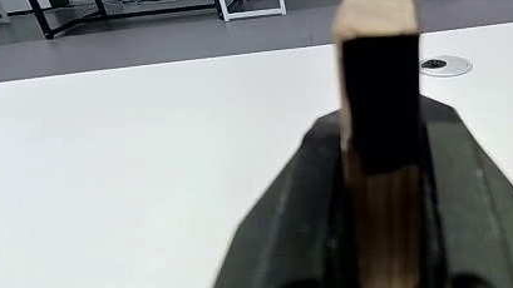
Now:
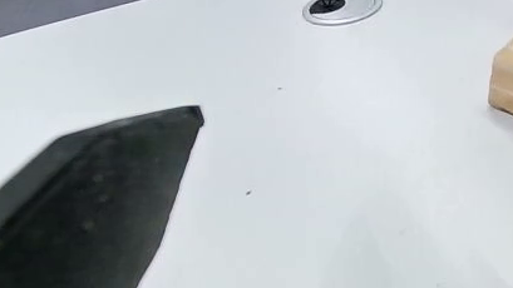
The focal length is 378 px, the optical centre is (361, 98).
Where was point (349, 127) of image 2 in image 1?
hidden
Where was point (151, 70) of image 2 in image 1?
[315, 85]
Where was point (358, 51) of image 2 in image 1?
[448, 95]
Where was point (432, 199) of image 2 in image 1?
hidden
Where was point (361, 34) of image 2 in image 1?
[453, 85]
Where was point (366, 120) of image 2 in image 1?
hidden
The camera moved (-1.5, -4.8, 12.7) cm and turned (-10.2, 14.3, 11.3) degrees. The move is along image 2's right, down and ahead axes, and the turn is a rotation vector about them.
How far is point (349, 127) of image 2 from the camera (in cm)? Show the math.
In image 1: hidden, so can't triangulate
Depth by eye ≈ 20.2 cm
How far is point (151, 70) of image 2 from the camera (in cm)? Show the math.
In image 1: (315, 85)
Lens distortion: small
With the camera's turn undone = (315, 85) rotated by (10.2, -14.3, -11.3) degrees = (204, 34)
Parallax in x = 204 - 151 = 53 px
Pixels from centre = 204 - 361 = -157 px
Depth = (focal length × move right - pixels from centre × move ahead) / parallax = (378 × (-1.5) - (-157) × 12.7) / 53 = (-567 - (-1993.9)) / 53 = 1426.9 / 53 = 26.9 cm
